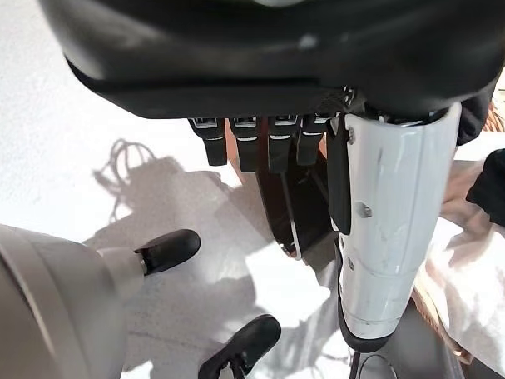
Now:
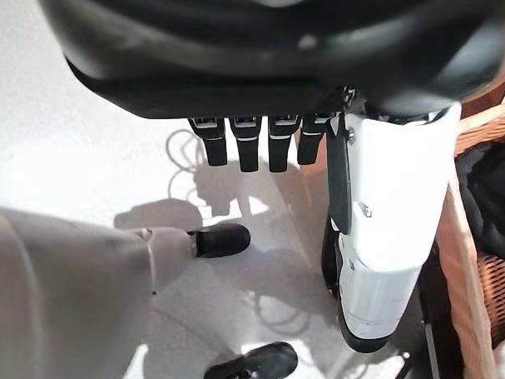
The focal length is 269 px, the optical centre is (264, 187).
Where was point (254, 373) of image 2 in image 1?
[244, 352]
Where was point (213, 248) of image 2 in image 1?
[163, 260]
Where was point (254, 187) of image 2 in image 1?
[186, 187]
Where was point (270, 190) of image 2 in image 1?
[203, 184]
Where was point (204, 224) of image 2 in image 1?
[145, 241]
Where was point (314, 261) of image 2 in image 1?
[266, 234]
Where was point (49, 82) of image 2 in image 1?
out of view
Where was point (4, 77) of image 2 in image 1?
out of view
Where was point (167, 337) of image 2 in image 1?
[150, 359]
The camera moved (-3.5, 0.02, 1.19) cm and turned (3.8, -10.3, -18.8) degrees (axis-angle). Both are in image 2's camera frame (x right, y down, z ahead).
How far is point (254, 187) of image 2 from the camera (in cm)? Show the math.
Same point in image 1: (186, 187)
Lens distortion: small
Without the rotation = (186, 187) rotated by (-3.8, 10.3, 18.8) degrees = (237, 188)
Parallax in x = 237 - 254 = -17 px
Pixels from centre = 237 - 264 = -27 px
Depth = (focal length · move right - pixels from centre · move ahead) / parallax = (269 · (-3.5) - (-27) · 1.19) / (-17) = (-941.5 - (-32.13)) / (-17) = -909.37 / (-17) = 53.5 cm
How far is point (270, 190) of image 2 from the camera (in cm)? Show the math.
Same point in image 1: (203, 184)
Lens distortion: small
Without the rotation = (203, 184) rotated by (-3.8, 10.3, 18.8) degrees = (253, 190)
Parallax in x = 253 - 270 = -17 px
Pixels from centre = 253 - 264 = -11 px
Depth = (focal length · move right - pixels from centre · move ahead) / parallax = (269 · (-3.5) - (-11) · 1.19) / (-17) = (-941.5 - (-13.09)) / (-17) = -928.41 / (-17) = 54.6 cm
